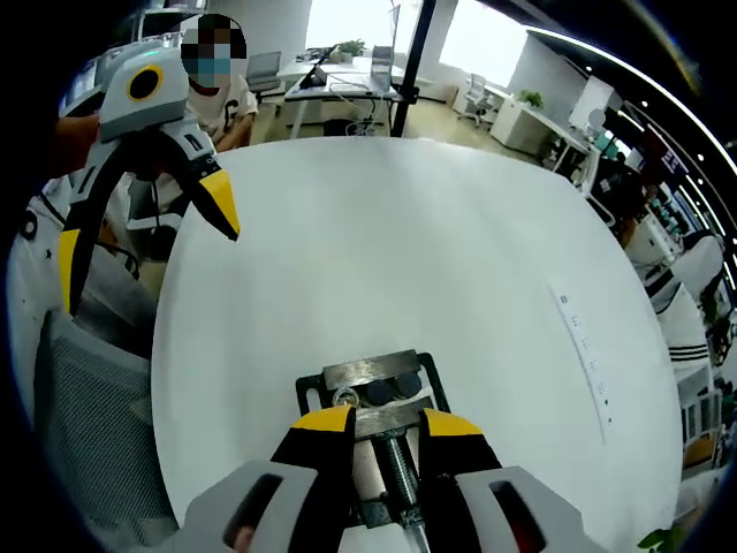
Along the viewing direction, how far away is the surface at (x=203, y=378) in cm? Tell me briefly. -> It's 18.8 cm away.
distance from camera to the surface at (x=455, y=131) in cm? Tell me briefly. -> It's roughly 256.1 cm from the lens.
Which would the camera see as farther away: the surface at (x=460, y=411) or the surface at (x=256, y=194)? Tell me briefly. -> My answer is the surface at (x=256, y=194).
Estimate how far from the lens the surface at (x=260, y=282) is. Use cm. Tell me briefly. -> Somewhere near 25.6 cm.
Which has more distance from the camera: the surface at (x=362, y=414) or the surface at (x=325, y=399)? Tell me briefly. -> The surface at (x=325, y=399) sits farther back.
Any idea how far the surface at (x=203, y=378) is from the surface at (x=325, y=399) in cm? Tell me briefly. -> About 13.4 cm, straight-line.
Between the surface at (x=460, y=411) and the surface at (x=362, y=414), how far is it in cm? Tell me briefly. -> roughly 11.4 cm
